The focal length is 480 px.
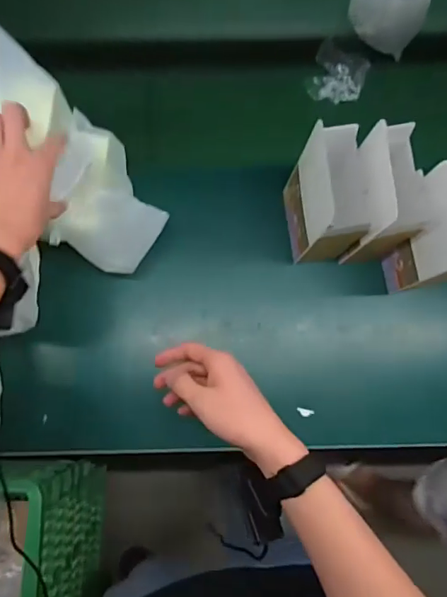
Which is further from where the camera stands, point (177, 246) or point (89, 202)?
point (177, 246)

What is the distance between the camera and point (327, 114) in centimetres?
80.8

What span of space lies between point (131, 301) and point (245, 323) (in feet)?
0.581

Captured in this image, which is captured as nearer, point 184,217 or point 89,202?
point 89,202

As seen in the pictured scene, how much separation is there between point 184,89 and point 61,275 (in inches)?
13.12

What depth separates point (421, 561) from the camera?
4.480 feet

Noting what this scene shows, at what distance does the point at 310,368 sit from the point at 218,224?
269 millimetres

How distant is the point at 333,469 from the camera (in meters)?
1.257

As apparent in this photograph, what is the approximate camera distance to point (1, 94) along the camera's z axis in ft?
1.818

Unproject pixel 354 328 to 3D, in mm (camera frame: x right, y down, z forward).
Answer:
(208, 48, 780)

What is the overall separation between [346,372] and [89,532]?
22.28 inches

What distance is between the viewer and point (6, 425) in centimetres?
68.6

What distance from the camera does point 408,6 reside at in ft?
2.568

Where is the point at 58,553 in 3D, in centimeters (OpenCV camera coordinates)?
(-25.2, 38.8, 71.9)

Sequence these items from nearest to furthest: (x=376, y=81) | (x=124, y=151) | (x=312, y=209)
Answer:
(x=312, y=209), (x=124, y=151), (x=376, y=81)

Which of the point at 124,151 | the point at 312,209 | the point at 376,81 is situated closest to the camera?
the point at 312,209

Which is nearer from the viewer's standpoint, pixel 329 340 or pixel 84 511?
pixel 329 340

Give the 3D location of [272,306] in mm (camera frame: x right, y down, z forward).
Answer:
(74, 12, 741)

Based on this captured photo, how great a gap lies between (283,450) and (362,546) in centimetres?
9.5

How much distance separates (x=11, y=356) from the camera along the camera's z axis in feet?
2.290

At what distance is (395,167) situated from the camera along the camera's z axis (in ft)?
2.039

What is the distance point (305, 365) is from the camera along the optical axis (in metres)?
0.770

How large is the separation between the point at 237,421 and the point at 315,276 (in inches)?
14.42
